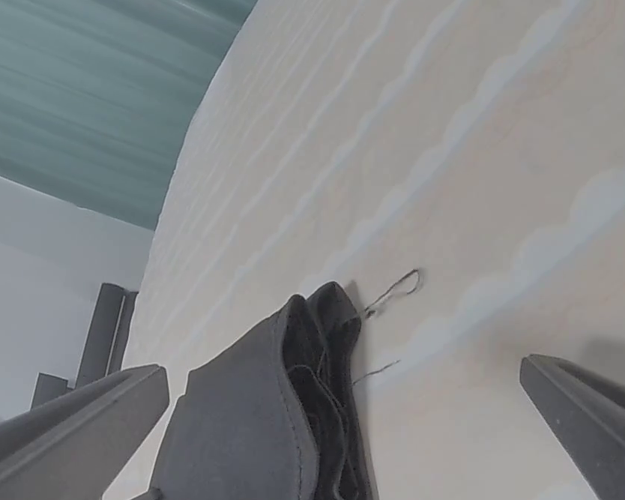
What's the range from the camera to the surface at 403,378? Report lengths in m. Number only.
0.165

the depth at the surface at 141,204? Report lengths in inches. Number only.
96.0

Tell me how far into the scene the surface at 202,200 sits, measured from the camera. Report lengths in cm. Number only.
66.6

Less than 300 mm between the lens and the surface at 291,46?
No.

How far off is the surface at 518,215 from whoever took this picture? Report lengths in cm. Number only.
13.3

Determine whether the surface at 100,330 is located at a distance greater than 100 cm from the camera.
Yes.

